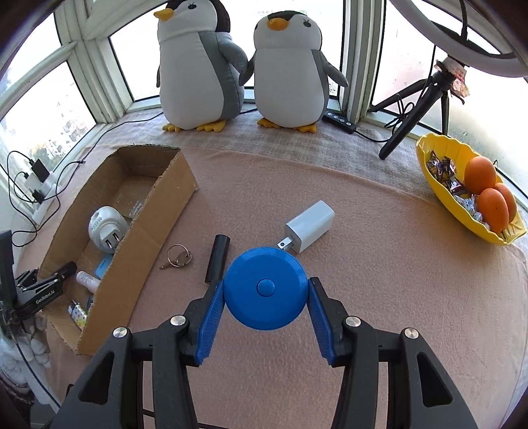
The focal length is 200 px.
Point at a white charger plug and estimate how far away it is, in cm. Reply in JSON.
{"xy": [310, 226], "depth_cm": 18.3}
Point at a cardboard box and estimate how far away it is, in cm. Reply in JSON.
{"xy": [158, 211], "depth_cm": 19.6}
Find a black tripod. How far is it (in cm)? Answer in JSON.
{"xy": [412, 112], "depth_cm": 20.4}
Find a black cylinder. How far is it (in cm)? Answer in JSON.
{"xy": [217, 259], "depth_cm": 19.7}
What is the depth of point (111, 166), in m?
0.255
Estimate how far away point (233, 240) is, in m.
0.221
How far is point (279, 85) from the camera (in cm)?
25.3
